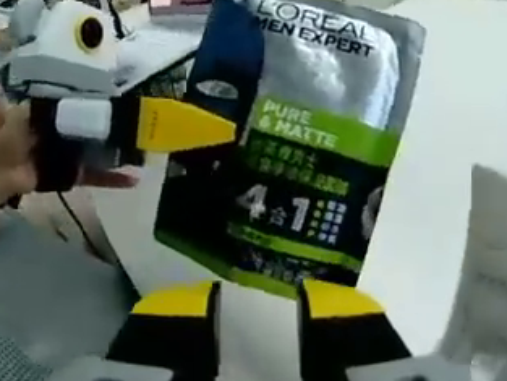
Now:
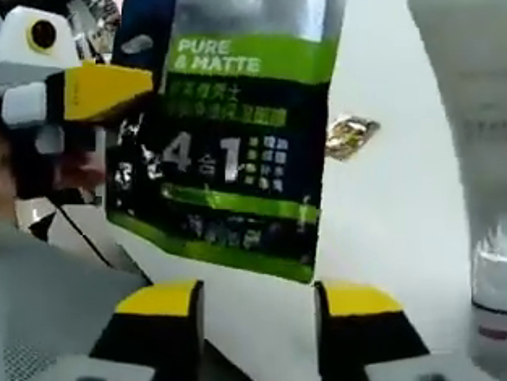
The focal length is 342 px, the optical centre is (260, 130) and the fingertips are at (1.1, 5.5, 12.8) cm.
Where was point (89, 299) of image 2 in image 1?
[74, 287]
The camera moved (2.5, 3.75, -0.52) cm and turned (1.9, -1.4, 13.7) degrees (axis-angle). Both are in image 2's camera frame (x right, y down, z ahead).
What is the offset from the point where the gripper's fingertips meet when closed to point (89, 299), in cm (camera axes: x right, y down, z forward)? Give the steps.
In image 1: (74, 287)
Lens distortion: too large to triangulate
Depth ≈ 25.6 cm
Right of the camera ≈ -15.5 cm
Down from the camera ≈ 15.3 cm
Offset = (right, down, depth) - fingertips = (-15.5, 15.3, 25.6) - (1.1, 5.5, 12.8) = (-16.6, 9.8, 12.8) cm
Would the fingertips close on that exact spot? no
